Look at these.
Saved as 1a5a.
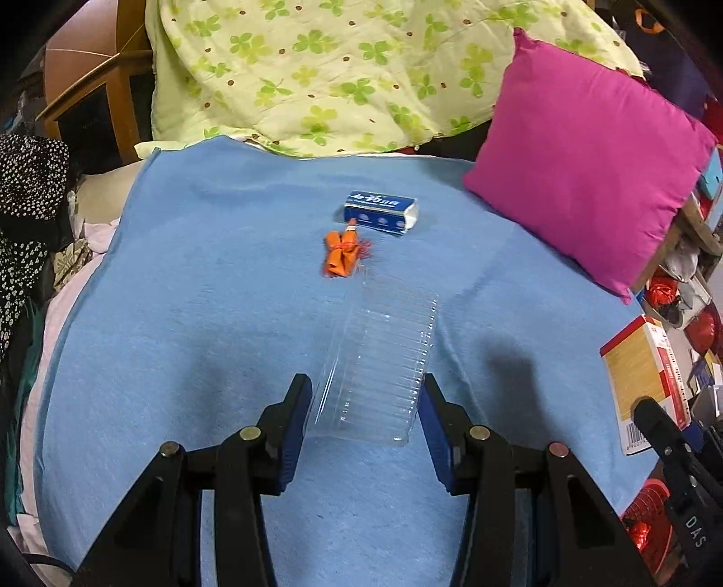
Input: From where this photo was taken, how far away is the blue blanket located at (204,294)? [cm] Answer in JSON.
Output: {"result_cm": 28.7}
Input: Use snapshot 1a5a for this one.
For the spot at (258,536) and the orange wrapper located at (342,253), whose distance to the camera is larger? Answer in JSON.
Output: {"result": "orange wrapper located at (342,253)"}
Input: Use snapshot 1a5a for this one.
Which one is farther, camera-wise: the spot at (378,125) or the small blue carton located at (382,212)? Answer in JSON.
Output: {"result": "spot at (378,125)"}
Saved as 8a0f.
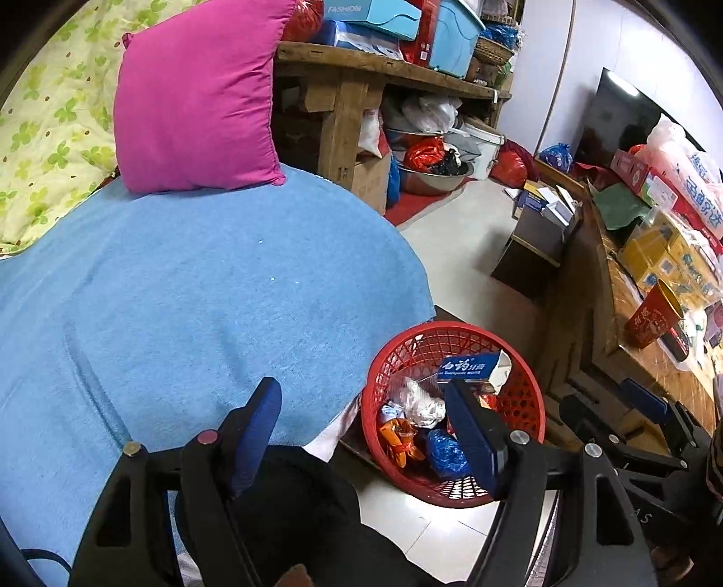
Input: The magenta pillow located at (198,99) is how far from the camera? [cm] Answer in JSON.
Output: {"result_cm": 24.4}
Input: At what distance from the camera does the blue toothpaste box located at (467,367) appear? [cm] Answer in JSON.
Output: {"result_cm": 33.9}
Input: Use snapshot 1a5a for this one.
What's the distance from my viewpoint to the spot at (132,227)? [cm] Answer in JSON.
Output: {"result_cm": 37.8}
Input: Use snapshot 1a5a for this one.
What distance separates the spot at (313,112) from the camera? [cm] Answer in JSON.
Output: {"result_cm": 60.2}
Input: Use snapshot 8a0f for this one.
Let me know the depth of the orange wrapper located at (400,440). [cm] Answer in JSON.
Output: {"result_cm": 33.1}
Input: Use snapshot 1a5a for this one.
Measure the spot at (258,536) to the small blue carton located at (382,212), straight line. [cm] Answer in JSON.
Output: {"result_cm": 33.2}
